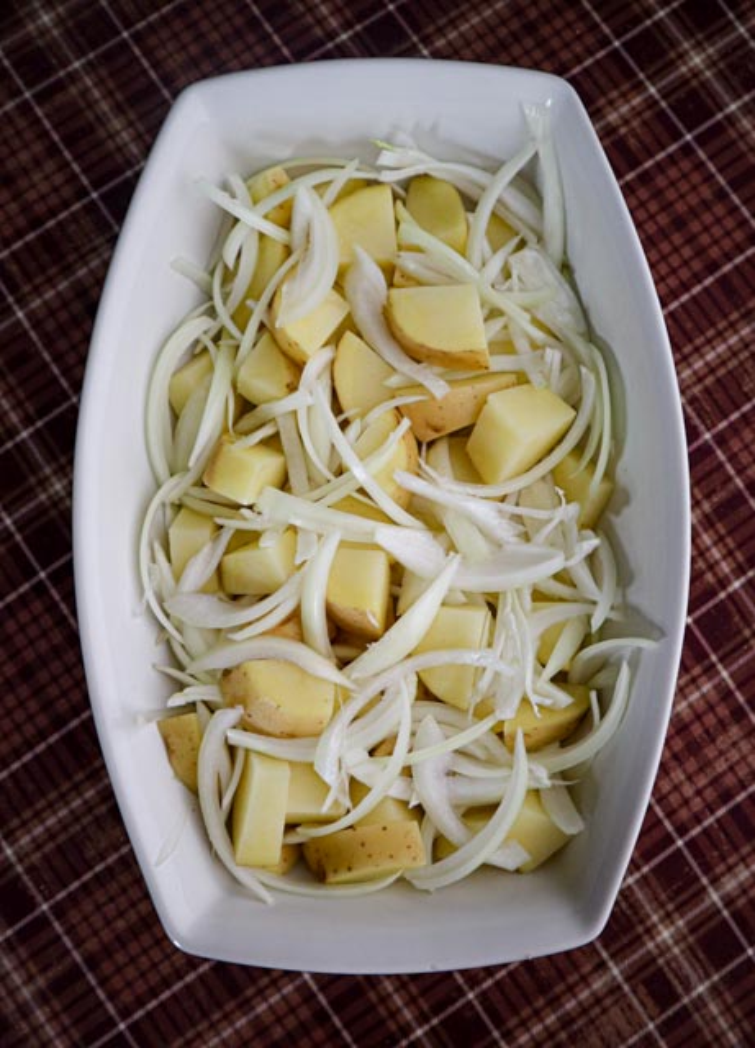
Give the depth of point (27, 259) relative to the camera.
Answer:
Around 79.9 cm
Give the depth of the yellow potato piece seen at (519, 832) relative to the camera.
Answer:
Around 70.2 cm
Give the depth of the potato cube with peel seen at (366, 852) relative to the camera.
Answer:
Around 69.1 cm
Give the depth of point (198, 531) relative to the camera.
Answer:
Around 70.4 cm
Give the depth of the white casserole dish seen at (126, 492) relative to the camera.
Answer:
Around 69.9 cm
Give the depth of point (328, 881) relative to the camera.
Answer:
Around 70.2 cm
